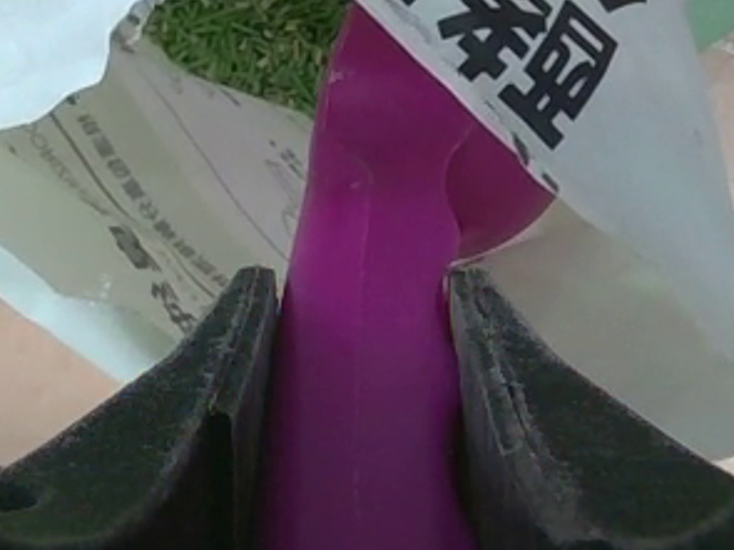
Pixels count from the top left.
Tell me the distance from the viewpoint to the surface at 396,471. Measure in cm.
By my estimate, the surface at 396,471 is 10.4 centimetres from the camera.
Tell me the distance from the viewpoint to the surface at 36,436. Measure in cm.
By my estimate, the surface at 36,436 is 49.3 centimetres from the camera.
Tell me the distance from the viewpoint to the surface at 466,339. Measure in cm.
By my estimate, the surface at 466,339 is 11.6 centimetres from the camera.
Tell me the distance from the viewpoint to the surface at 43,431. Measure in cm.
By my estimate, the surface at 43,431 is 49.0 centimetres from the camera.
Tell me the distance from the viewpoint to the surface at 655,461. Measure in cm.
By my estimate, the surface at 655,461 is 8.2 centimetres from the camera.
